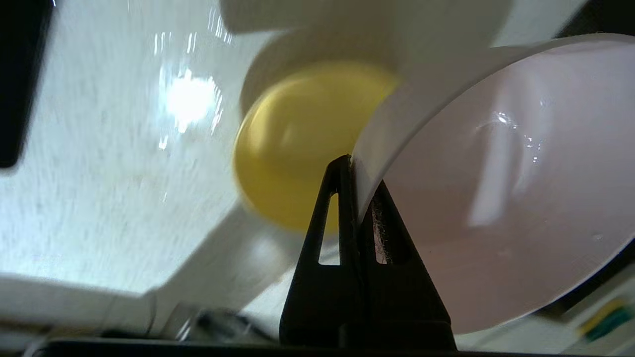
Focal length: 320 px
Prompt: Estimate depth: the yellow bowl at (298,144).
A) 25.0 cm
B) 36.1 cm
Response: A) 25.0 cm

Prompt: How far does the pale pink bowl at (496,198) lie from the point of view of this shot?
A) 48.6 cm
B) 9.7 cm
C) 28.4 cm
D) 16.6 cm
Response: D) 16.6 cm

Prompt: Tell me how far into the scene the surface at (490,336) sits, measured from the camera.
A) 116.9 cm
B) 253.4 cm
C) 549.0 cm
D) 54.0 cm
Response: D) 54.0 cm

